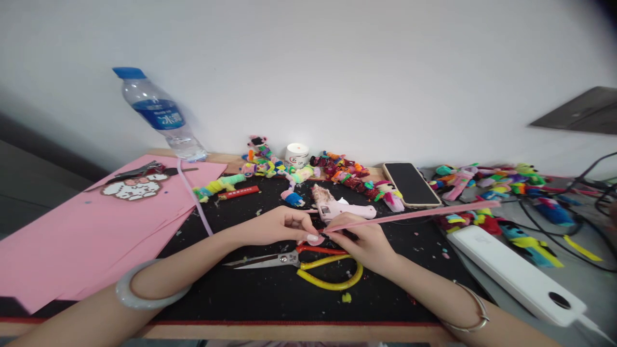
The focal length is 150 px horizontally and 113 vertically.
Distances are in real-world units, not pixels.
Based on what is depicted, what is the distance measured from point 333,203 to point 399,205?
14.1 centimetres

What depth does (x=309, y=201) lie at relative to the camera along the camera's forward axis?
32.4 centimetres

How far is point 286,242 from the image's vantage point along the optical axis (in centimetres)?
25.5

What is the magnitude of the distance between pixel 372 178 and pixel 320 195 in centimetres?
18.8

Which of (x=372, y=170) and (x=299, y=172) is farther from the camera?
(x=372, y=170)

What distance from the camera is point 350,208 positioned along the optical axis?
0.968 ft

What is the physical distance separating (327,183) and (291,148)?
0.14m

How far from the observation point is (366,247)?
19.9 centimetres

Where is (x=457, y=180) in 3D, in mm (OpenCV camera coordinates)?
(348, 19, 354)

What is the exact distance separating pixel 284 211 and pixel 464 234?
335mm

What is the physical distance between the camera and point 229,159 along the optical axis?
40.1 cm

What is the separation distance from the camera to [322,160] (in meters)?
0.35

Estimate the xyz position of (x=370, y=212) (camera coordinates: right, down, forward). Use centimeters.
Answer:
(12.0, 10.0, 29.3)

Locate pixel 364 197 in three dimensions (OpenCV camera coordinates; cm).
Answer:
(12.9, 7.2, 35.0)

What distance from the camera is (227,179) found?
309mm

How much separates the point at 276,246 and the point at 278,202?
10.3 cm

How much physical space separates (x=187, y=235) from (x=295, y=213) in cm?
18.7

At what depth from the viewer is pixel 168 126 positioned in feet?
0.91

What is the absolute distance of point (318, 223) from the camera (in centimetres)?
29.2

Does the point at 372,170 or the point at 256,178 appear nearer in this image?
the point at 256,178
